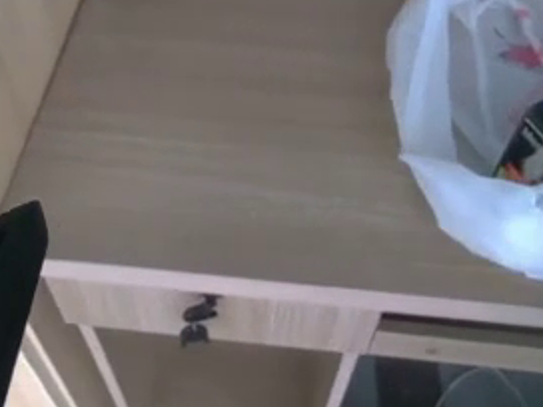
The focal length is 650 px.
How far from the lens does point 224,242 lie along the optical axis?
0.511 meters

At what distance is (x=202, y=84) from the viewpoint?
618 millimetres

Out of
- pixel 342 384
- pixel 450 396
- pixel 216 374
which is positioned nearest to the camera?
pixel 342 384

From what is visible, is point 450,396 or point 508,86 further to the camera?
point 450,396

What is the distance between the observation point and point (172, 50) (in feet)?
2.113

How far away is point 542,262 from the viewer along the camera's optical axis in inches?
17.63

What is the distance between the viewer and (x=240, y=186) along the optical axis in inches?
21.49

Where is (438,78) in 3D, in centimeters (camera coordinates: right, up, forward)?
(12.8, 9.6, 54.0)

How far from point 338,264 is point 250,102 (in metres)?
0.183

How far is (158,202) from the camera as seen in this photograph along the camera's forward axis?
1.744 ft

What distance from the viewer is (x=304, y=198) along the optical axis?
1.778 ft

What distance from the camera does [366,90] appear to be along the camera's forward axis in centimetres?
62.5

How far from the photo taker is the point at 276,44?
0.658 m

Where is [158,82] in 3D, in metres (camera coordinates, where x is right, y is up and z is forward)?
(-0.105, 0.109, 0.615)

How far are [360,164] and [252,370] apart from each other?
0.590 metres

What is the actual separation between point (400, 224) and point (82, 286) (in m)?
0.264

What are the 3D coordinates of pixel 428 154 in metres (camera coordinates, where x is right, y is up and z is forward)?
(0.115, 0.035, 0.510)

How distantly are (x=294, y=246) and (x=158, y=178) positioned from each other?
127mm

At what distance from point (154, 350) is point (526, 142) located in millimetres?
701

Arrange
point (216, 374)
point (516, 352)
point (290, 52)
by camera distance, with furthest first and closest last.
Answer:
1. point (216, 374)
2. point (290, 52)
3. point (516, 352)

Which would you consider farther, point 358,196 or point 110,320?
point 110,320

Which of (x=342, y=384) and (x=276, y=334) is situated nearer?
(x=276, y=334)

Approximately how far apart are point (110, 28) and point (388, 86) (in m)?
0.273
